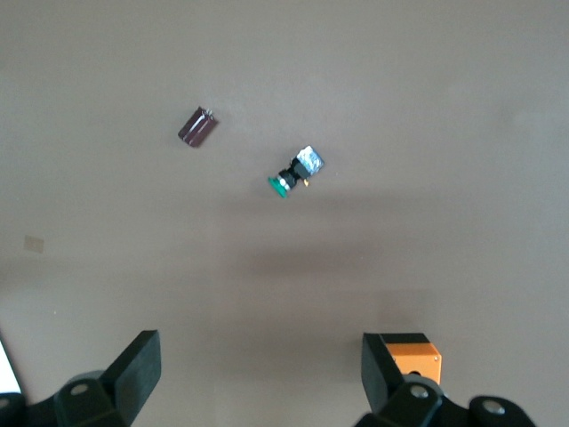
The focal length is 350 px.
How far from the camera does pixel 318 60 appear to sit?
0.478 m

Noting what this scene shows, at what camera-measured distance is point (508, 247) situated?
528 millimetres

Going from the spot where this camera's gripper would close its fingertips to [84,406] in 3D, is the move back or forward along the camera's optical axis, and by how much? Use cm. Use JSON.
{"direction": "back", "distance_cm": 6.5}

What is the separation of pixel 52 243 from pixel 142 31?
13.67 inches

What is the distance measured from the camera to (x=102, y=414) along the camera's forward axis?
9.6cm

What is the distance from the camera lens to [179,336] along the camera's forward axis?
0.561 meters

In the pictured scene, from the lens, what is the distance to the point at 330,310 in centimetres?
55.0

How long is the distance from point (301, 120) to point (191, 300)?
327 millimetres

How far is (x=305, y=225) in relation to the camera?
0.524 metres

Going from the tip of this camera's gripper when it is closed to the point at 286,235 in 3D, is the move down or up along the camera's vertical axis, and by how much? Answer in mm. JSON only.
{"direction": "up", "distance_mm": 29}

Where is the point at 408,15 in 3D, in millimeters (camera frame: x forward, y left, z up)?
(466, -166, 273)

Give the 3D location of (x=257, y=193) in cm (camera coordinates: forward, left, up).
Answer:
(51.5, 4.4, 3.2)

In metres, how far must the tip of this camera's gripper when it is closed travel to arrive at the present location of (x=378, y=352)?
0.058

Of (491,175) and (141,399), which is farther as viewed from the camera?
(491,175)

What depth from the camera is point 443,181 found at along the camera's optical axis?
509mm

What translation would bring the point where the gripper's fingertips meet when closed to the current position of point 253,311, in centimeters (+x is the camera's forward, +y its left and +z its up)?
(38.8, 4.2, -9.6)

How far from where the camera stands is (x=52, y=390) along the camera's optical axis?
1.910 feet

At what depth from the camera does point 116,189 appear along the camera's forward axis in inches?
20.28

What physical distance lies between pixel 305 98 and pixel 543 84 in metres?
0.337

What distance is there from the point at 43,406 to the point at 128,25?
50.9cm

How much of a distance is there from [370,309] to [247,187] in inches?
10.77

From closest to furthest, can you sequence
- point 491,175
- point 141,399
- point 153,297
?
point 141,399, point 491,175, point 153,297

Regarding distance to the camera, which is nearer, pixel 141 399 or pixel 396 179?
pixel 141 399

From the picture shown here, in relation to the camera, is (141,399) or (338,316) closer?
(141,399)

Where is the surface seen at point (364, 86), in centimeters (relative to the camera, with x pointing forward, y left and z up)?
(48.4, -10.9, 18.1)

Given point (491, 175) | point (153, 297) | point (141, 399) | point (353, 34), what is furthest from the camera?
point (153, 297)

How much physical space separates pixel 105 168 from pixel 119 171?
0.022m
